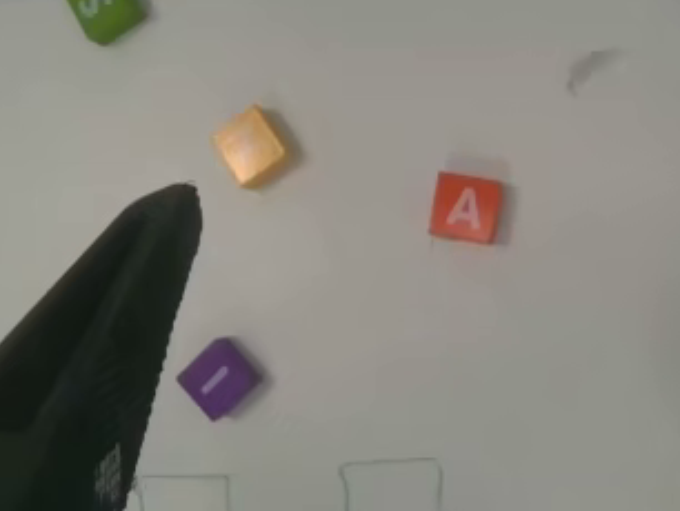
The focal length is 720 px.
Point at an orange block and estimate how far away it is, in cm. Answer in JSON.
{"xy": [465, 194], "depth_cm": 33.5}
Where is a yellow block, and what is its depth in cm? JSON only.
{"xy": [247, 141], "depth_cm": 35.2}
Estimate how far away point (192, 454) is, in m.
0.37
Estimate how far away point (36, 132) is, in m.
0.39
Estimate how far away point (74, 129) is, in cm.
38.5
